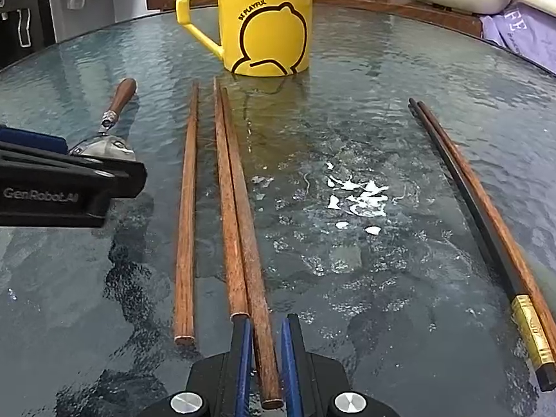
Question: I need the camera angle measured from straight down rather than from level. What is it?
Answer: Approx. 52 deg.

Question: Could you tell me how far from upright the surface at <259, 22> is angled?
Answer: Approx. 1 deg.

